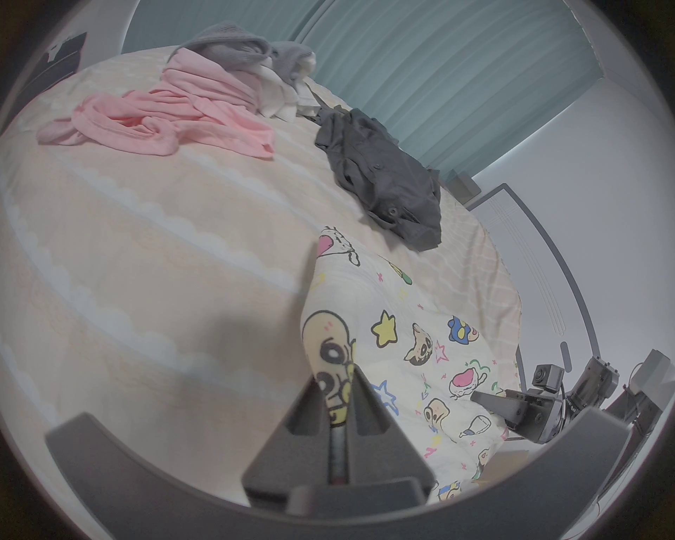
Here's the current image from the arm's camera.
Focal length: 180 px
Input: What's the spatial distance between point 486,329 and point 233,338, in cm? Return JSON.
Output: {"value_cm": 58.6}
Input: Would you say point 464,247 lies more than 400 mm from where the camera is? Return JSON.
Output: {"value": true}
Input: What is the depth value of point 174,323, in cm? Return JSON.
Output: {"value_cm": 8.0}
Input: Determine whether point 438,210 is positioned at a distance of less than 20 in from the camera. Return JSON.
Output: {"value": true}
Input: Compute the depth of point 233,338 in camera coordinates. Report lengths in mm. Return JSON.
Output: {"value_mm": 98}
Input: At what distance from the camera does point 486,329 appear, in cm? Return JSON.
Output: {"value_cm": 40.7}
